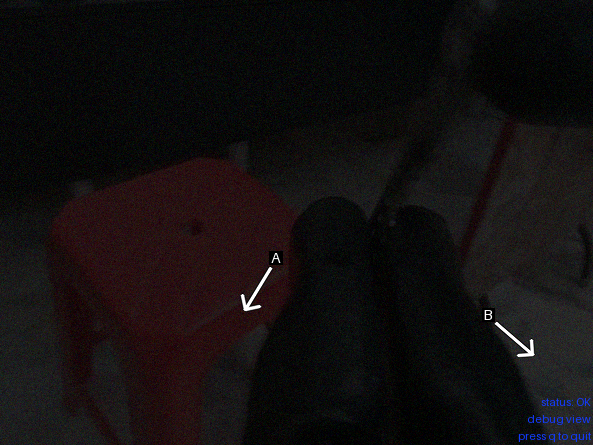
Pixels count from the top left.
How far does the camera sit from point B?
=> 1.08 m
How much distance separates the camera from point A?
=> 0.56 m
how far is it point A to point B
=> 0.82 m
